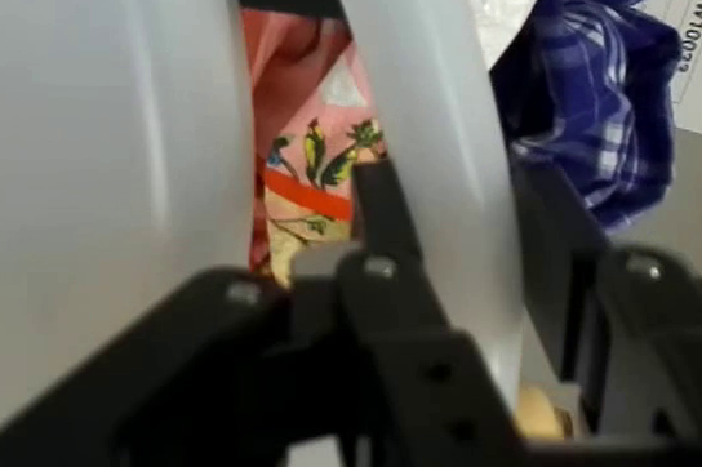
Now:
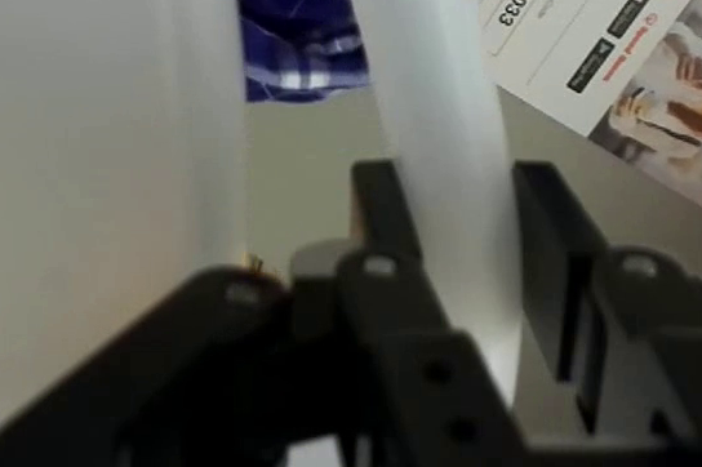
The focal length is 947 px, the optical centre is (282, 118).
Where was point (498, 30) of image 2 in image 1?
[677, 77]
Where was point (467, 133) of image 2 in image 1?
moved
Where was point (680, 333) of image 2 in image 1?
on the gripper
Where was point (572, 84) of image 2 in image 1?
out of view
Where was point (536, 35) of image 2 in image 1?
out of view
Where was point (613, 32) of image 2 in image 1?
out of view
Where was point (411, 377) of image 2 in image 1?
on the gripper
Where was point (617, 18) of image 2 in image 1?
out of view
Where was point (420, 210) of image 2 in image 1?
on the gripper
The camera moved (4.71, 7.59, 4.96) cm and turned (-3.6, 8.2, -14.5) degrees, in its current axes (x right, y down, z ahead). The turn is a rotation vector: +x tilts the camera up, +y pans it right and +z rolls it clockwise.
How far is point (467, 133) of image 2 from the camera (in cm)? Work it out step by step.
Same point in image 1: it moved, so can't triangulate
Estimated depth ≈ 14.9 cm
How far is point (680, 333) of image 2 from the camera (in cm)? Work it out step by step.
Same point in image 1: it moves with the camera, so can't triangulate
Estimated depth ≈ 10.7 cm
